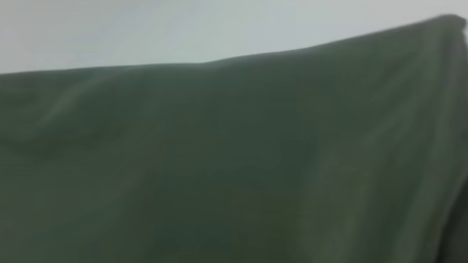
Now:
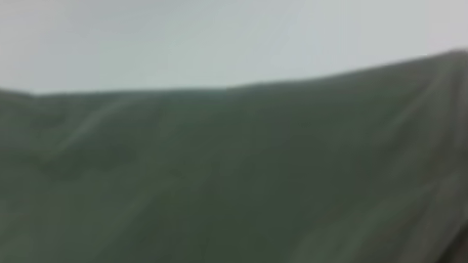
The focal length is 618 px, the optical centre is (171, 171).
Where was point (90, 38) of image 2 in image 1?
[24, 48]
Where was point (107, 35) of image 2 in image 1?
[42, 46]
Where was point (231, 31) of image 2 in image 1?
[181, 51]
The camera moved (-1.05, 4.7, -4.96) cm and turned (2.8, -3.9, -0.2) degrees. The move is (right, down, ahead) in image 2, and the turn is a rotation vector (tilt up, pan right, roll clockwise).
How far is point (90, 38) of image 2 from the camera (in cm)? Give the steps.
Match in image 1: (24, 48)
Lens distortion: small
Without the rotation = (24, 48) rotated by (-2.8, 3.9, 0.2) degrees = (69, 80)
Shift in y = 80 − 38 = 42 px
Pixels from centre = 80 − 171 = -91 px
Depth = (focal length × move down − pixels from centre × move ahead) ÷ shift = (618 × 4.7 − (-91) × (-4.96)) ÷ 42 = (2904.6 − 451.36) ÷ 42 = 2453.24 ÷ 42 = 58.4 cm
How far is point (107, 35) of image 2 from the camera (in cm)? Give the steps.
Match in image 1: (42, 46)
Lens distortion: small
Without the rotation = (42, 46) rotated by (-2.8, 3.9, 0.2) degrees = (87, 78)
Shift in y = 78 − 35 = 43 px
Pixels from centre = 78 − 171 = -93 px
Depth = (focal length × move down − pixels from centre × move ahead) ÷ shift = (618 × 4.7 − (-93) × (-4.96)) ÷ 43 = (2904.6 − 461.28) ÷ 43 = 2443.32 ÷ 43 = 56.8 cm
